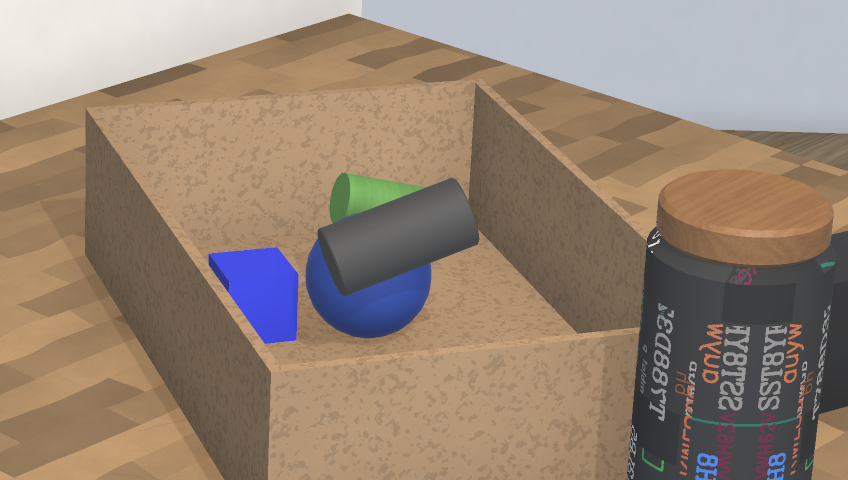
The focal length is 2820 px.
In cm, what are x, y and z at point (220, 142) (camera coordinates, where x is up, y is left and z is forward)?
(4.7, 9.8, 135.3)

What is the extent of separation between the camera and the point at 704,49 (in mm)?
3950

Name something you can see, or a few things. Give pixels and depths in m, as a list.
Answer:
- jar (732, 329): 1.050 m

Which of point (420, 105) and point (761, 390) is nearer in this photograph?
point (761, 390)

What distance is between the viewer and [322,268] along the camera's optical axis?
125.0cm

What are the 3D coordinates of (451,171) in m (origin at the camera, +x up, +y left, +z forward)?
(0.034, -0.014, 1.402)

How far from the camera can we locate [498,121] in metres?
1.363

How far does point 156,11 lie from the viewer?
1.591m

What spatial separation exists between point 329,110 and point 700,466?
36.1 centimetres

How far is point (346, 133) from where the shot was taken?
137.4 centimetres

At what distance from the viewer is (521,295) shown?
1.329 metres

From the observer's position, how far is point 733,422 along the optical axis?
1064 millimetres

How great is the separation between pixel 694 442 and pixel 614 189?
41.2cm

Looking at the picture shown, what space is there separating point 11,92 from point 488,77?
0.919 ft

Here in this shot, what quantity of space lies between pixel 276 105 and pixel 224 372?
0.252 m

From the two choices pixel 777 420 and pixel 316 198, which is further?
pixel 316 198

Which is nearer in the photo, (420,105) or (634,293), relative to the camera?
(634,293)

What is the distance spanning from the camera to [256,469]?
1.100 m
